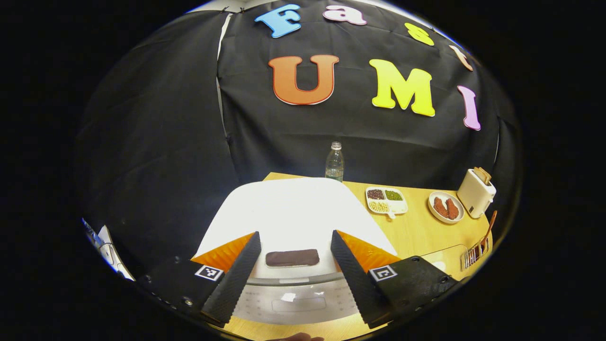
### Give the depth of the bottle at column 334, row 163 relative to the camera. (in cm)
47.1 cm.

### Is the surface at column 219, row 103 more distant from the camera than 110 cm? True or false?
False.

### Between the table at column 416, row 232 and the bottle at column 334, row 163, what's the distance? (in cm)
38.2 cm.

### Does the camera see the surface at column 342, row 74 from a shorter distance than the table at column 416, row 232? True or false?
False.

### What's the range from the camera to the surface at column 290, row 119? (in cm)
64.0 cm.

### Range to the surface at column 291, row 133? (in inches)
26.4 in.

